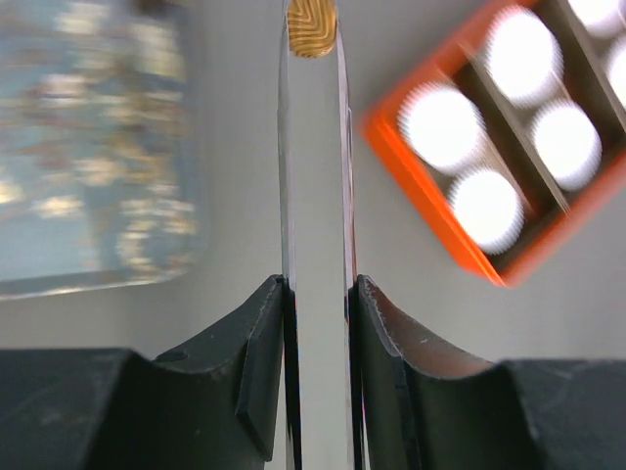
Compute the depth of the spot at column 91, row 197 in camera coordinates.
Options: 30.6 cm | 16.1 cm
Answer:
30.6 cm
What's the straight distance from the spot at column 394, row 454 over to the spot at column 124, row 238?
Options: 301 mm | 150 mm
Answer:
301 mm
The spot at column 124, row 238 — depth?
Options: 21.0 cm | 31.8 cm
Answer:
31.8 cm
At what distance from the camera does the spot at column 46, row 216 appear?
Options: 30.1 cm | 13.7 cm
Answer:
30.1 cm
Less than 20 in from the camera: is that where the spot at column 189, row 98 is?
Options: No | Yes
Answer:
Yes
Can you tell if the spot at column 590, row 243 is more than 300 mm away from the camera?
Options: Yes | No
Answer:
Yes
